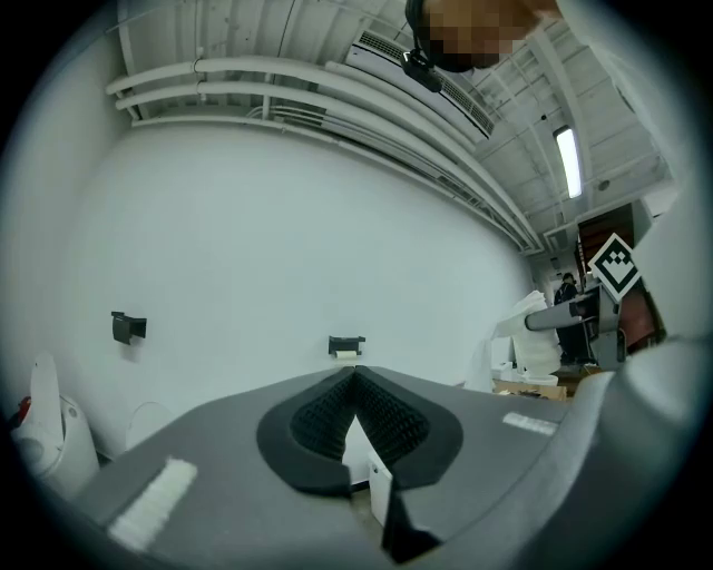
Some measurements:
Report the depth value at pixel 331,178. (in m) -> roughly 1.066 m
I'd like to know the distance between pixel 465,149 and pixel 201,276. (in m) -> roughly 2.130 m
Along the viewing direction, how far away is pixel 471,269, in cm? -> roughly 157.2 cm
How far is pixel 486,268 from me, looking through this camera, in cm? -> roughly 174.8 cm
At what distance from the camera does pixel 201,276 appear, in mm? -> roughly 641 mm
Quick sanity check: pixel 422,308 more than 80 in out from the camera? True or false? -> false
